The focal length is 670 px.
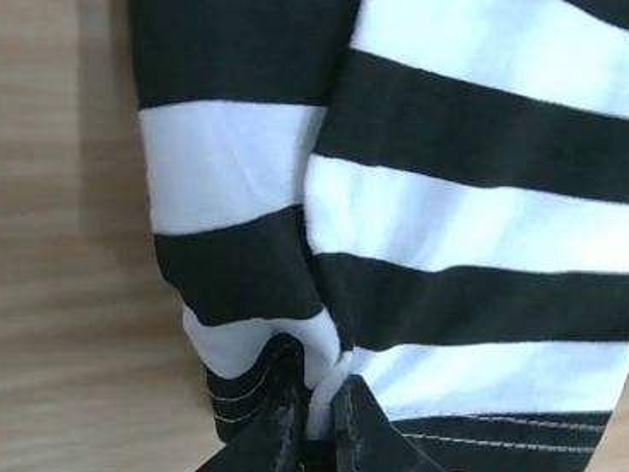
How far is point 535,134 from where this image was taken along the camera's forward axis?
15.5 cm

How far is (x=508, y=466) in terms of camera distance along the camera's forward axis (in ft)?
0.569

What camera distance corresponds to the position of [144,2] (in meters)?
0.110

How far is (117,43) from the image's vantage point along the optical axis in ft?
0.368

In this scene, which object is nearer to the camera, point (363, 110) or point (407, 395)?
point (363, 110)

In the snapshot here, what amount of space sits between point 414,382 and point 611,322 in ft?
0.210

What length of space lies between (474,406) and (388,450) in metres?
0.080

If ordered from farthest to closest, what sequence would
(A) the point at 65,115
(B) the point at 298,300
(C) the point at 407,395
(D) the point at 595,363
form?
(D) the point at 595,363 → (C) the point at 407,395 → (B) the point at 298,300 → (A) the point at 65,115

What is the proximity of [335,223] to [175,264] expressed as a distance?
0.033 m

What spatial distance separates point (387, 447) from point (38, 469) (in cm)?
7.5

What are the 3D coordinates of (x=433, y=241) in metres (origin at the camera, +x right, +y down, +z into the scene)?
(0.027, 0.002, 0.150)

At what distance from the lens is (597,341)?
18.1 centimetres

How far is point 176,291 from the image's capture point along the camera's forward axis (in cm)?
13.1

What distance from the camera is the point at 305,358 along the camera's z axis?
13.8 cm

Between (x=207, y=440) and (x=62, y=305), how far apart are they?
46 millimetres

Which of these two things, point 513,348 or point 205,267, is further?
point 513,348

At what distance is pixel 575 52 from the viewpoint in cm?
15.3

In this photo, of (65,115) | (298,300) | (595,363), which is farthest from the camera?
(595,363)

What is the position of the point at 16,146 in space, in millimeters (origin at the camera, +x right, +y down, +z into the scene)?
(-47, -14, 110)

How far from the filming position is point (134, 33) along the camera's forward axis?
0.111 metres

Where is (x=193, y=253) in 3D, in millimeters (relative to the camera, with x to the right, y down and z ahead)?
(-22, 4, 125)

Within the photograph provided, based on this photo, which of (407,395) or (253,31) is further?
(407,395)

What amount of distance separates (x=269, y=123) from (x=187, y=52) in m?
0.020
